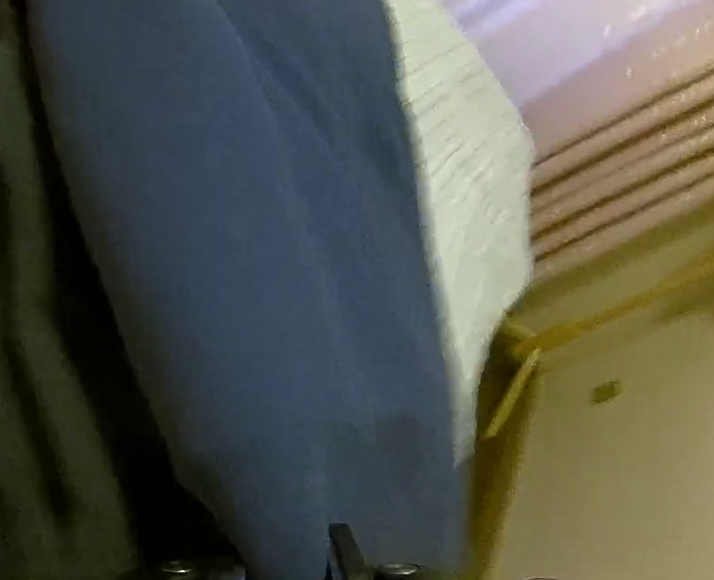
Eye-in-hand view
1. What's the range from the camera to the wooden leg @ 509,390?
1.77 m
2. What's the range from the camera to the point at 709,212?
1.48 m
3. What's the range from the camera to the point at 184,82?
0.14 m
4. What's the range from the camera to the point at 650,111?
1.35 m
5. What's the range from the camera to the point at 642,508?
1.25 m
